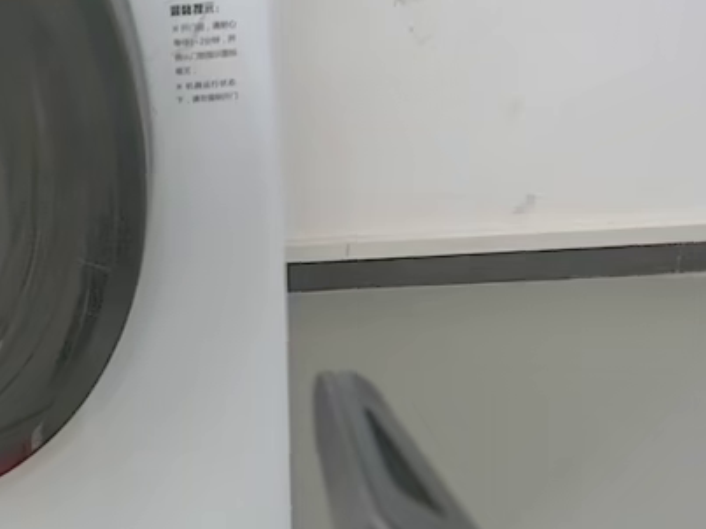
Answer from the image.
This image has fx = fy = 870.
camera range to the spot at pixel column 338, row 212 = 1.111 m
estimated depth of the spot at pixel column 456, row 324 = 1.107 m
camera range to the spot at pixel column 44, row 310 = 0.416 m
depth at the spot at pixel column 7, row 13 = 0.348 m
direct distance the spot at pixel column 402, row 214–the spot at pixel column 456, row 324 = 0.150 m
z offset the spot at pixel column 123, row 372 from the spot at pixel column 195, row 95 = 0.078 m
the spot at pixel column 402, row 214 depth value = 1.123 m
